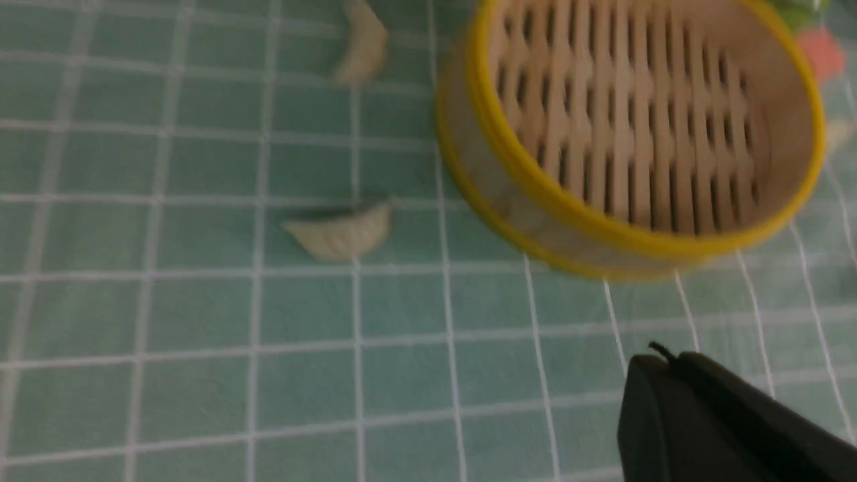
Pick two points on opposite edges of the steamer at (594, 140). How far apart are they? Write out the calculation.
Real size: about 23.2 cm
Edge pixels: (438, 140), (826, 140)
Size in the image = 826 - 438 = 388 px
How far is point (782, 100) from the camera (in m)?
0.391
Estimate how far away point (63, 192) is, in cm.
29.5
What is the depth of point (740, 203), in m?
0.371
